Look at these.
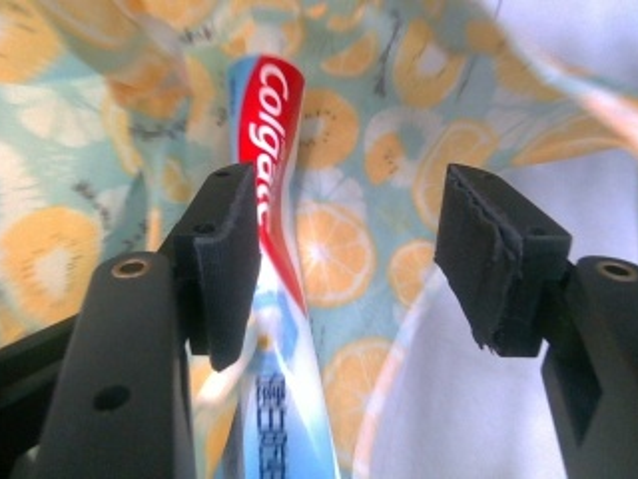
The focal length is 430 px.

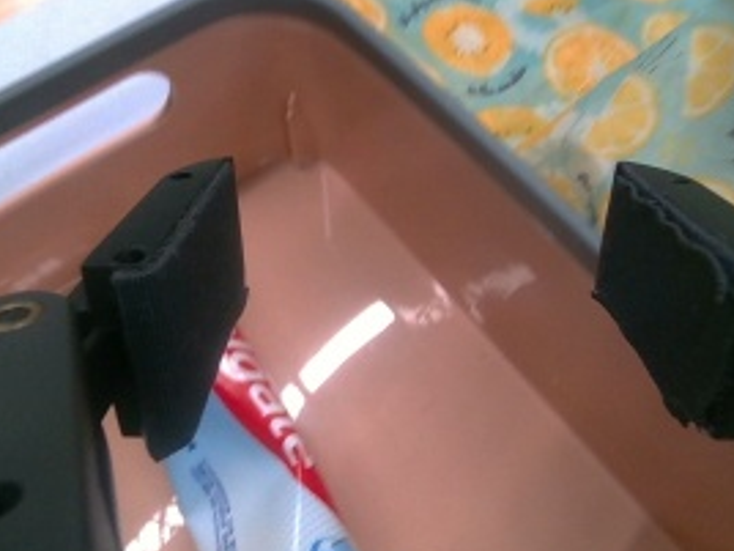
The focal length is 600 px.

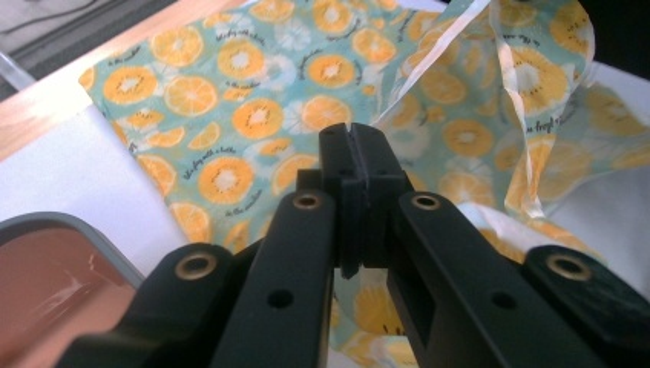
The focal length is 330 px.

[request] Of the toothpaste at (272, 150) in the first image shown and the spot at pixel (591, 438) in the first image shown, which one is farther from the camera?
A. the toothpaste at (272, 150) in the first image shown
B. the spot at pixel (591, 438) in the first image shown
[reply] A
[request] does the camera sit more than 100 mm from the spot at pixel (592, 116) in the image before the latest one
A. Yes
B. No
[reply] A
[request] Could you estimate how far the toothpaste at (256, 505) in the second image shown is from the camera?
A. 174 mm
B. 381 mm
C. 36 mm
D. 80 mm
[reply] A
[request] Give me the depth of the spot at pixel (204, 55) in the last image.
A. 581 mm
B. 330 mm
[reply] B
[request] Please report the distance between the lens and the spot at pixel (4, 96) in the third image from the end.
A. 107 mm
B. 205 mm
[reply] B
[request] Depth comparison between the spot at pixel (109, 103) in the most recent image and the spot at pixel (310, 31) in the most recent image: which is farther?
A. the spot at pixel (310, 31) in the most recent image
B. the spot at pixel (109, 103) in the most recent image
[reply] A
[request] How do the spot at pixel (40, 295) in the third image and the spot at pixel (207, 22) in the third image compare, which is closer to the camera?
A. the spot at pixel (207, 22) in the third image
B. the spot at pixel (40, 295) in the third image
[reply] B
